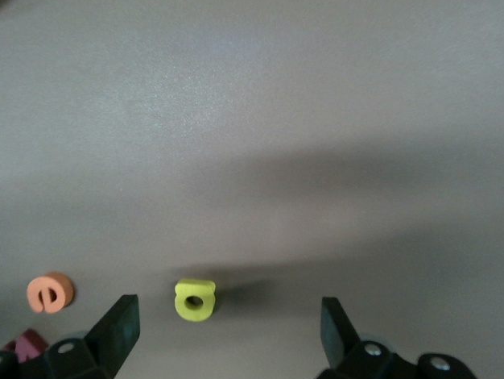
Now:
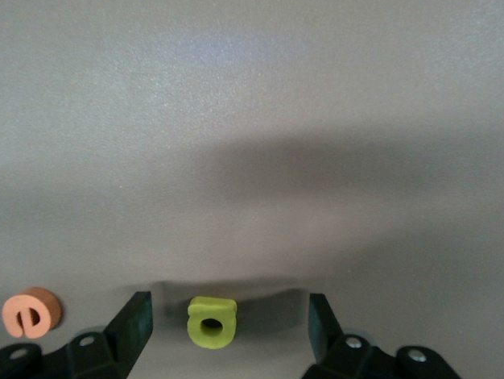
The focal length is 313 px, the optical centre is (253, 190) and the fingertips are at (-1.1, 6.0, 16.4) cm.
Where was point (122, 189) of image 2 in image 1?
[122, 191]
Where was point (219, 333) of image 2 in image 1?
[200, 308]
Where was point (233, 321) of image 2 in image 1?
[211, 298]
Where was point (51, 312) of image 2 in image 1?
[66, 292]
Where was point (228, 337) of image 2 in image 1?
[208, 311]
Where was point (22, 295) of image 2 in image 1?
[43, 277]
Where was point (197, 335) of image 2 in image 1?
[182, 309]
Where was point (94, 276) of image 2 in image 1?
[100, 262]
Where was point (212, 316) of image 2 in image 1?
[194, 294]
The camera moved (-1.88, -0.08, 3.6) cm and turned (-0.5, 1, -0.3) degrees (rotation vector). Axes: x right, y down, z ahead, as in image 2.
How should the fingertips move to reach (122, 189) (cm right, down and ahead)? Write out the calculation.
In image 1: (122, 191)
Lens distortion: small
Without the rotation = (122, 191) rotated by (0.5, -1, 0.3) degrees = (116, 188)
Parallax in x = 116 - 122 = -6 px, too small to triangulate
Depth by eye ≈ 15.2 cm
Right of the camera = (x - centre x) * depth / focal length = (122 - 253) * 15.2 / 313 = -6.4 cm
Down from the camera = (y - centre y) * depth / focal length = (189 - 190) * 15.2 / 313 = 0.0 cm
Offset = (right, down, depth) - fingertips = (-6.4, 0.0, 15.2) - (-1.1, 6.0, 16.4) = (-5.3, -6.0, -1.2) cm
Between the fingers? no
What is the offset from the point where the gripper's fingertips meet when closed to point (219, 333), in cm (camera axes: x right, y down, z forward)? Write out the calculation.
In image 1: (200, 308)
Lens distortion: small
Without the rotation = (200, 308) rotated by (0.5, -1, 0.3) degrees = (194, 305)
Parallax in y = 305 - 333 = -28 px
Pixels from centre = 305 - 190 = 115 px
Depth = (focal length * move down - pixels from centre * move ahead) / parallax = (313 * (-0.08) - 115 * 3.6) / (-28) = (-25.04 - 414) / (-28) = -439.04 / (-28) = 15.7 cm
Right of the camera = (x - centre x) * depth / focal length = (219 - 253) * 15.7 / 313 = -1.7 cm
Down from the camera = (y - centre y) * depth / focal length = (333 - 190) * 15.7 / 313 = 7.2 cm
Offset = (right, down, depth) - fingertips = (-1.7, 7.2, 15.7) - (-1.1, 6.0, 16.4) = (-0.6, 1.2, -0.7) cm
Between the fingers? maybe
